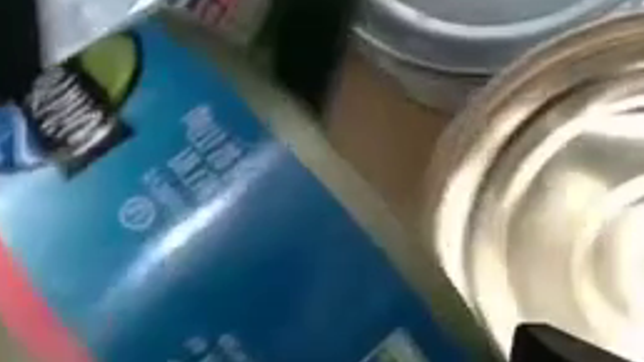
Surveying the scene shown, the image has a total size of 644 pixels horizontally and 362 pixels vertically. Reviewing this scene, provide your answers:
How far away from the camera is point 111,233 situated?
0.080 m

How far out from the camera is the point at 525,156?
0.151m

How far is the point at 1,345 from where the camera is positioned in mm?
76

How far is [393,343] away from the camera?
3.32 inches

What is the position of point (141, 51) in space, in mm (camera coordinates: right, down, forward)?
(-21, -15, 92)

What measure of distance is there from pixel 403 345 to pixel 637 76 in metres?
0.087

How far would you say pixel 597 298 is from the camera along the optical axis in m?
0.142

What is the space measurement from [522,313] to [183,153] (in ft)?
0.268

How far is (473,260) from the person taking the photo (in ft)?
0.489

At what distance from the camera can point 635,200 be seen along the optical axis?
145 millimetres

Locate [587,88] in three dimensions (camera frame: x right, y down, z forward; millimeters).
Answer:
(46, -16, 151)

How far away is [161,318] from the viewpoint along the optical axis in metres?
0.078

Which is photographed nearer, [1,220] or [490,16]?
[1,220]

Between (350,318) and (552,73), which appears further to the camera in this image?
(552,73)

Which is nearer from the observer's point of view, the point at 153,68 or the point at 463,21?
the point at 153,68

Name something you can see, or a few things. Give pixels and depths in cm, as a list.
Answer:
- tilted can [208,355]: 7.8 cm

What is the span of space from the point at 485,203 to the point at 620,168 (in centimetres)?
2.3
